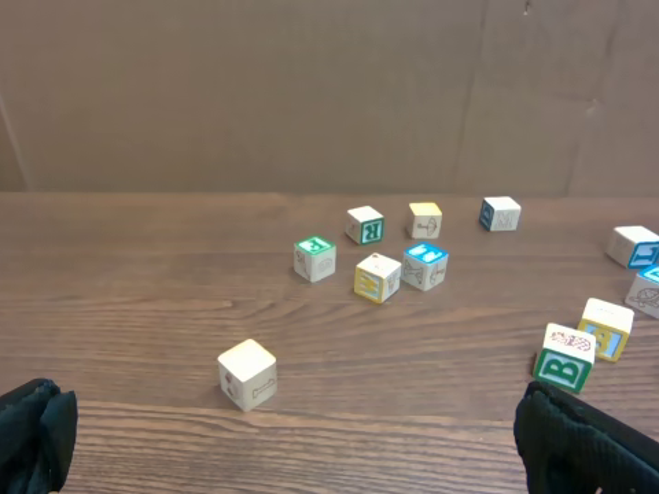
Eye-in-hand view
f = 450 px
Query: In which horizontal direction in the image should the gripper be moved to line up with the pale wooden cube near (247,364)?
Result: left
Query: Would going 38cm forward take the gripper's fingertips beyond the pale wooden cube near (247,364)? True or false?
Result: true
